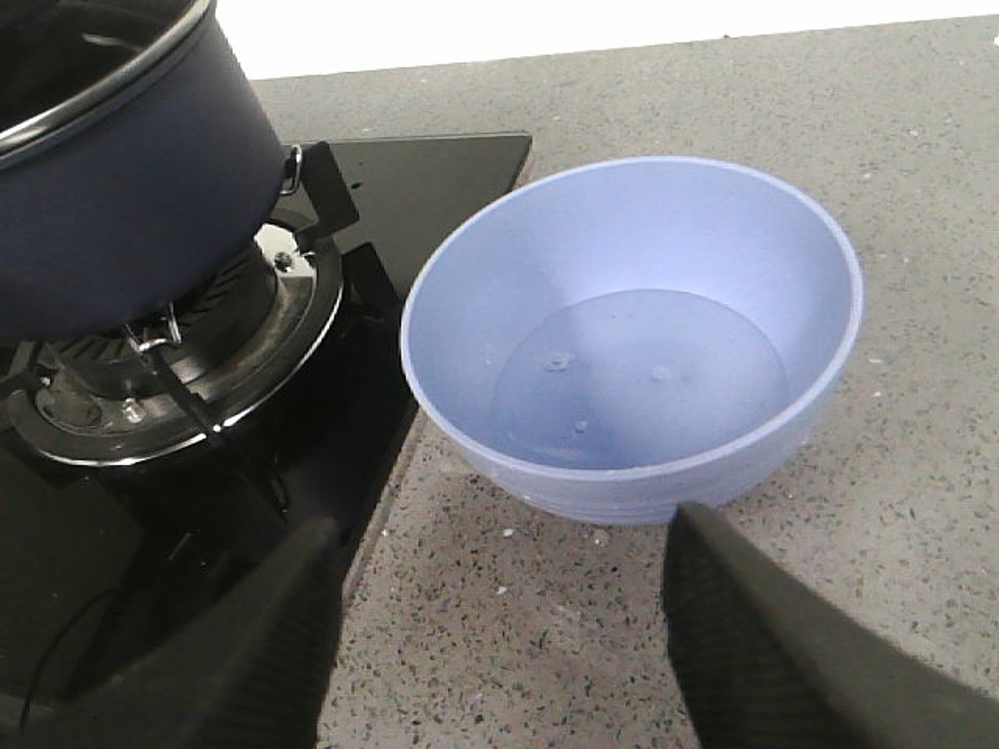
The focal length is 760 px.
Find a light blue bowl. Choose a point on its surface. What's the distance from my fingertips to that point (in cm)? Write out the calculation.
Where the fingertips would meet: at (509, 565), depth: about 11.7 cm
Light blue bowl: at (629, 334), depth: about 31.4 cm
Forward = object depth - fingertip depth = 31.4 - 11.7 = 19.7 cm
Right of the fingertips: about 5.0 cm
Down from the fingertips: about -4.2 cm
Straight-line distance = sqrt(forward^2 + right^2 + down^2) = sqrt(19.7^2 + 5.0^2 + (-4.2)^2) = 20.8 cm
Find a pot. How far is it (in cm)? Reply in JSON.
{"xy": [144, 155], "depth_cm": 28.0}
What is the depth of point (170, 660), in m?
0.076
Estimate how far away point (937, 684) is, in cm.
6.8
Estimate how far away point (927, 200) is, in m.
0.351
